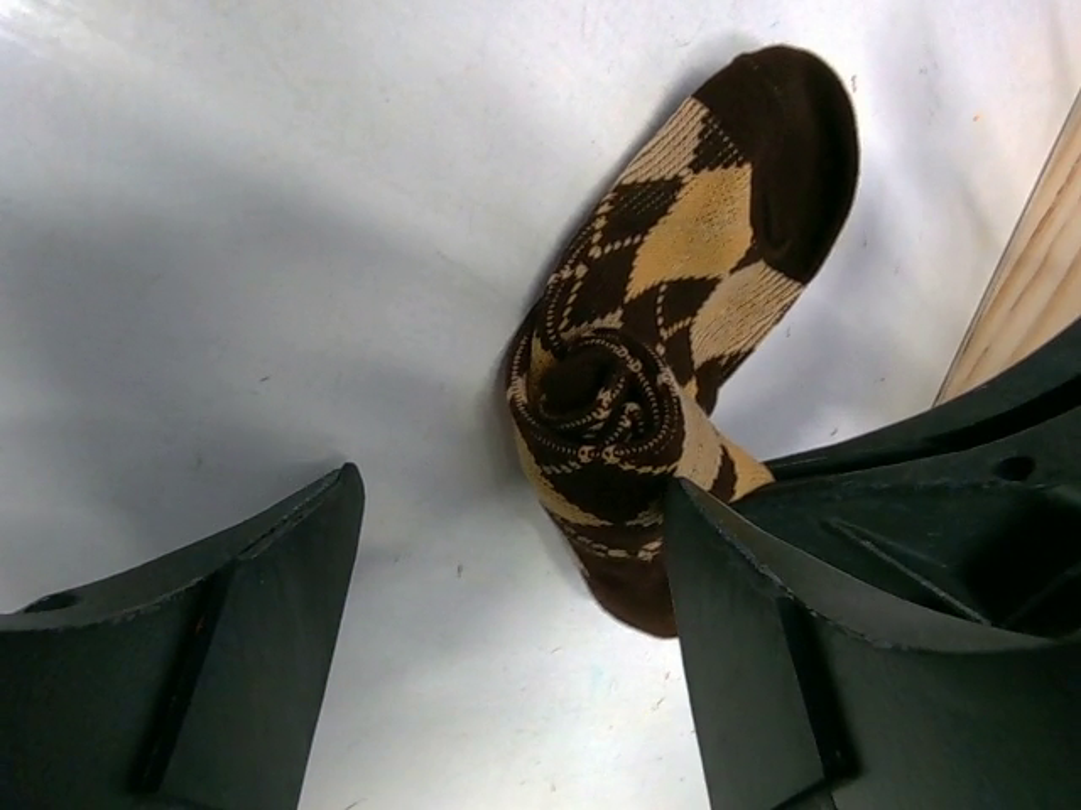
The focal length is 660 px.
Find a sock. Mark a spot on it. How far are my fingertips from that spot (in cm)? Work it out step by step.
Where the fingertips would meet: pixel (511, 488), depth ≈ 14.9 cm
Sock: pixel (722, 218), depth ≈ 18.3 cm
Forward = object depth − fingertip depth = 18.3 − 14.9 = 3.4 cm
Right of the fingertips ≈ 5.7 cm
Down from the fingertips ≈ -7.1 cm
Straight-line distance = √(forward² + right² + down²) = √(3.4² + 5.7² + (-7.1)²) = 9.7 cm
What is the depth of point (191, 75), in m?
0.110
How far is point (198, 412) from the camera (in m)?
0.129
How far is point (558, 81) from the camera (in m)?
0.153
